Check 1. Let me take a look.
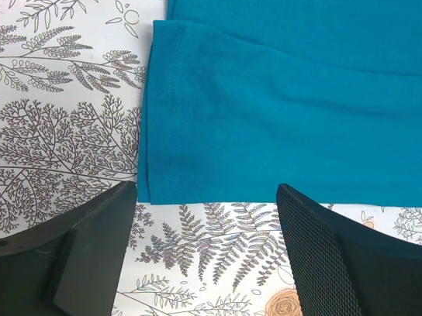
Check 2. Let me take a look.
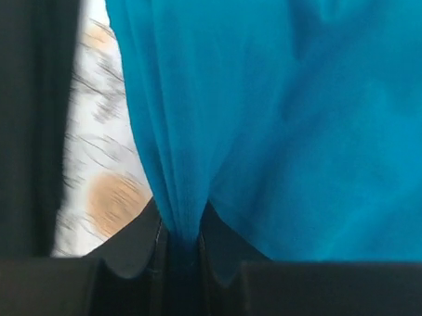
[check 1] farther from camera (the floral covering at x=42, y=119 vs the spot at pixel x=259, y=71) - the spot at pixel x=259, y=71
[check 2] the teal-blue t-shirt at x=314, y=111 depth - 15.7 cm
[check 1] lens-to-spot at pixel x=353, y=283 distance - 7.2 cm
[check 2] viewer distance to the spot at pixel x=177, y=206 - 10.7 cm
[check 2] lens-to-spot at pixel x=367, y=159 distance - 15.4 cm
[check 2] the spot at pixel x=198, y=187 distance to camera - 11.2 cm
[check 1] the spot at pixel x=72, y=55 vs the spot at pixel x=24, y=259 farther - the spot at pixel x=72, y=55
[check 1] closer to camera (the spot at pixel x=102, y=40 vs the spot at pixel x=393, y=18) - the spot at pixel x=102, y=40
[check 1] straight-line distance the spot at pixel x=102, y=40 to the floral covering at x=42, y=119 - 5.7 cm
